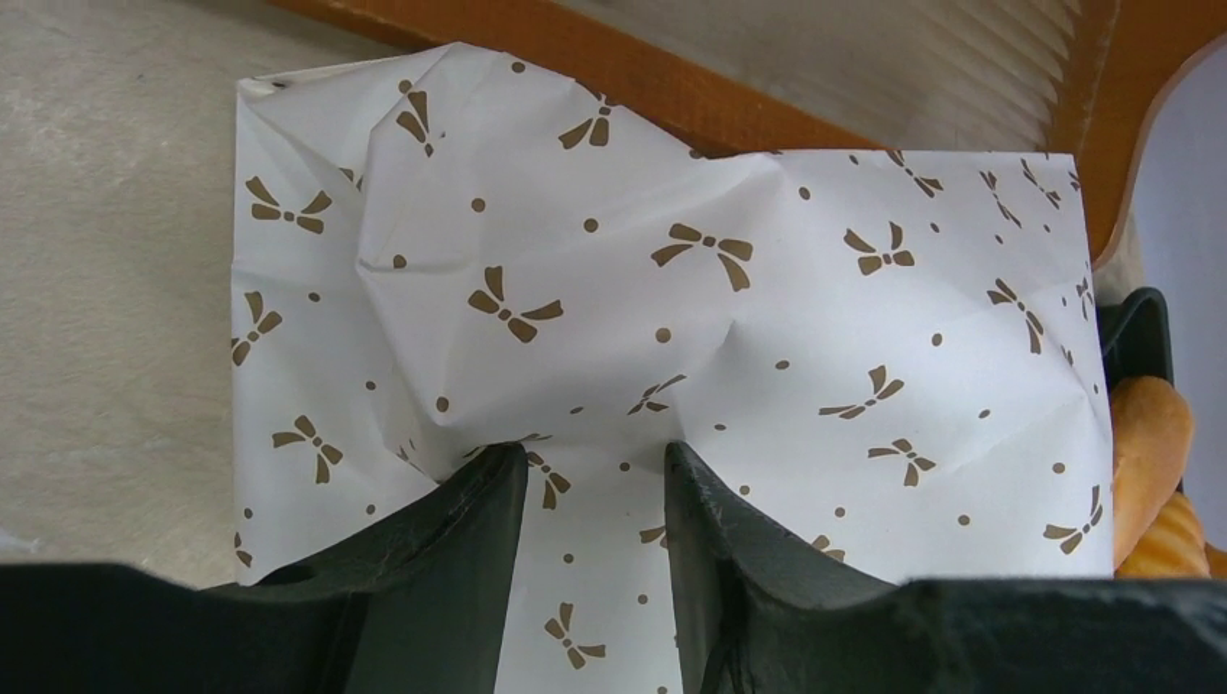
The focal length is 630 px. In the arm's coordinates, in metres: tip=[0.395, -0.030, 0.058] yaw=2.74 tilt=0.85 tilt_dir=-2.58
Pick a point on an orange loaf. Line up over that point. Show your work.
Orange loaf: pixel (1152, 418)
Going straight down, the gripper lands at: (591, 454)
Offset right in the image ≈ 0.401 m
Offset up in the image ≈ -0.054 m (measured parallel to the ground, though from here the point appears above the landing spot)
Image right, in the arm's axes = (cos(yaw), sin(yaw)) = (cos(2.74), sin(2.74)) = (-0.920, 0.391)
Image up, in the arm's axes = (-sin(yaw), cos(yaw)) = (-0.391, -0.920)
Move = offset right * image right + offset up * image up = 0.401 * (-0.920, 0.391) + (-0.054) * (-0.391, -0.920) = (-0.348, 0.206) m
Target = tip + move = (0.395, -0.030) + (-0.348, 0.206) = (0.047, 0.176) m
Distance to move = sqrt((-0.348)^2 + 0.206^2) = 0.404 m
Lined up to begin with (within 0.02 m)? 0.404 >= 0.02, so no
